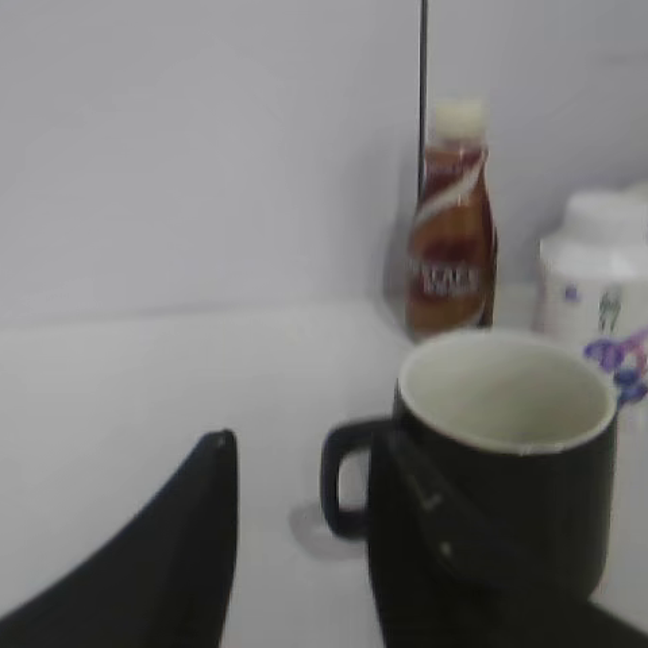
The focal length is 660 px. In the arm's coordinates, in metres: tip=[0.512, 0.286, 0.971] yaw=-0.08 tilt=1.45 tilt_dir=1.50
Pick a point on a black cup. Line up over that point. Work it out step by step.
Black cup: pixel (500, 467)
Going straight down, the gripper lands: below the picture
Error right in the picture ~ 0.066 m
Error up in the picture ~ 0.086 m
Picture right, in the arm's axes = (cos(yaw), sin(yaw)) = (cos(-0.08), sin(-0.08)) = (0.997, -0.080)
Picture up, in the arm's axes = (-sin(yaw), cos(yaw)) = (0.080, 0.997)
Move = error right * picture right + error up * picture up = 0.066 * (0.997, -0.080) + 0.086 * (0.080, 0.997) = (0.073, 0.080) m
New position = tip + move = (0.512, 0.286) + (0.073, 0.080) = (0.585, 0.366) m
Length of the move = sqrt(0.073**2 + 0.080**2) = 0.108 m
Lined up already (within 0.02 m)? 0.108 >= 0.02, so no
